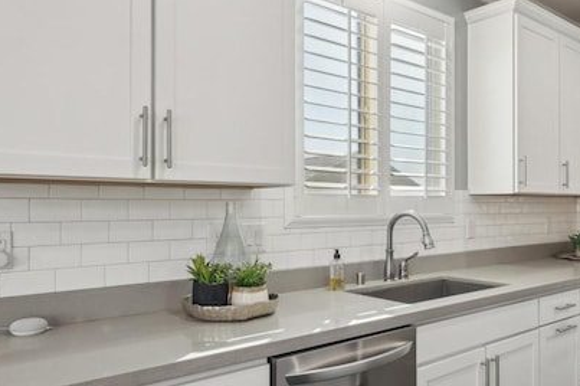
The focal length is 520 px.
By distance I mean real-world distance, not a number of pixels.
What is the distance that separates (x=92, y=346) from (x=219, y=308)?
399 mm

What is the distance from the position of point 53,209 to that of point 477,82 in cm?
244

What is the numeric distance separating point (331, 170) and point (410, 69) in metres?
0.84

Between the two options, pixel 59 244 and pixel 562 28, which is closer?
pixel 59 244

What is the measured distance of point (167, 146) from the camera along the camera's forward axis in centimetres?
164

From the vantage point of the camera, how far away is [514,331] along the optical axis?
7.53ft

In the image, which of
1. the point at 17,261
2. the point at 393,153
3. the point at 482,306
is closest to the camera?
the point at 17,261

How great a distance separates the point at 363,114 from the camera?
2654mm

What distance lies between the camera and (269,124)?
1882 mm

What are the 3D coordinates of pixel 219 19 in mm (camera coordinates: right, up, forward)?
(-228, 574, 1765)

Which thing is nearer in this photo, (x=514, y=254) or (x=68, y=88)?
(x=68, y=88)

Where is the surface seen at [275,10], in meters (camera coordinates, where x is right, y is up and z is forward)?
(-0.05, 0.66, 1.91)

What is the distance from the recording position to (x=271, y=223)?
90.2 inches

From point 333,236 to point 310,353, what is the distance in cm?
98

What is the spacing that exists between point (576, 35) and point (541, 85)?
1.99ft

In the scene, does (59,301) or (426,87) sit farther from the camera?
(426,87)

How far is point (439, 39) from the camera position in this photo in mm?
3023

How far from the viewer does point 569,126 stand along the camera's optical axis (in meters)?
3.31

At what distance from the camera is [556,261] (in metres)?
3.51

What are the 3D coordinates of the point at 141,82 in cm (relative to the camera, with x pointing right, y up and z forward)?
(-44, 33, 160)

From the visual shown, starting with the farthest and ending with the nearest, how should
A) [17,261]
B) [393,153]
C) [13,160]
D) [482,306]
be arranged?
[393,153], [482,306], [17,261], [13,160]

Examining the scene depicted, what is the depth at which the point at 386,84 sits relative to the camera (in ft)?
8.91

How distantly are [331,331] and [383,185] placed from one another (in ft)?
4.06
